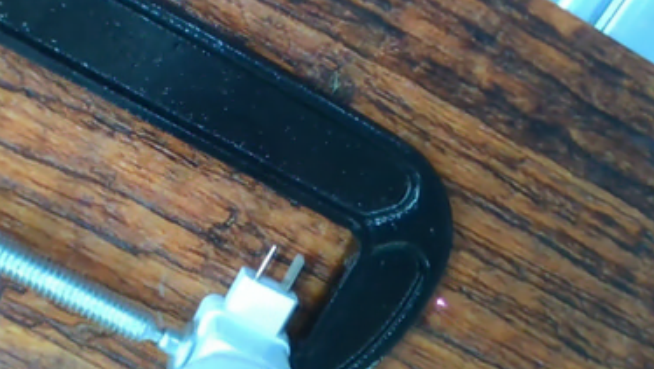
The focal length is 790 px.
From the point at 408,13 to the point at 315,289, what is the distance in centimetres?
12.8

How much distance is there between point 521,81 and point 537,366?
5.39 inches

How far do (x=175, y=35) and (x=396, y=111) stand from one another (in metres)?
0.10

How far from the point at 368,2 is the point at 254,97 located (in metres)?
0.06

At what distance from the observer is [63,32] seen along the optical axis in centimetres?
30.3

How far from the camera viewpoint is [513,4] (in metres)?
0.34

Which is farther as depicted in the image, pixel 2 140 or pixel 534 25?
pixel 534 25

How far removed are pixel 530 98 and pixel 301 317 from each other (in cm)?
13.9

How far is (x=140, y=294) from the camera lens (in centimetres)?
35.1

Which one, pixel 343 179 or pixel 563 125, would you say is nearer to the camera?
pixel 343 179

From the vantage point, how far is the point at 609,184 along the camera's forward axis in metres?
0.37

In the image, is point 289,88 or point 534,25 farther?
point 534,25

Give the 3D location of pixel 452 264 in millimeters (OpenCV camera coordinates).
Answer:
(56, 37, 369)

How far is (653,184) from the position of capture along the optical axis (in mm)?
372

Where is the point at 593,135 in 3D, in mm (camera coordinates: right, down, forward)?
(115, -21, 361)

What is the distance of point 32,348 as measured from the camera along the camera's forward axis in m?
0.35

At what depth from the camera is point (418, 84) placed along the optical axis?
34.4cm

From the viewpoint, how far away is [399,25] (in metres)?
0.34

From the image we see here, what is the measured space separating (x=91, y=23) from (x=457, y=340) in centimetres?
21.8

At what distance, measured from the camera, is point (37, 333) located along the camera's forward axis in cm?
34.9

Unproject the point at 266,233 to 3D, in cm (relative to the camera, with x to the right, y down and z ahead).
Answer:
(-2.7, 2.2, 35.2)
